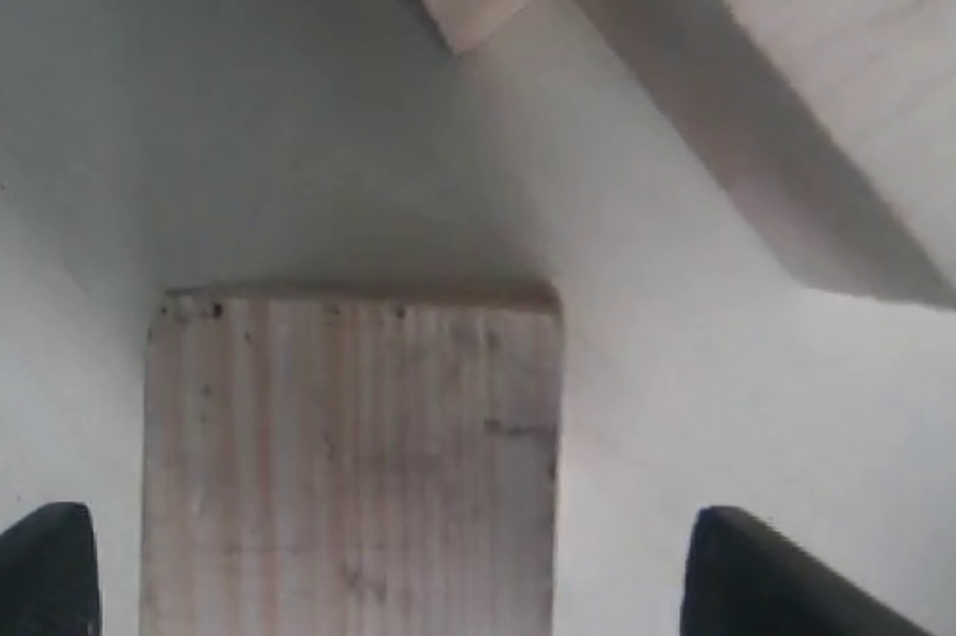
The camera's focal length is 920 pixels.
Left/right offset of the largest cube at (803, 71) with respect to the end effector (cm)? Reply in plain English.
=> The left-right offset of the largest cube at (803, 71) with respect to the end effector is 3.7 cm to the right.
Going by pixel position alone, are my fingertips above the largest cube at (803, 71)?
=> No.
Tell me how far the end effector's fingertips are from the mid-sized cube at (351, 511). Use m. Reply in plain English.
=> Measured from the fingertips, the mid-sized cube at (351, 511) is 0.018 m away.
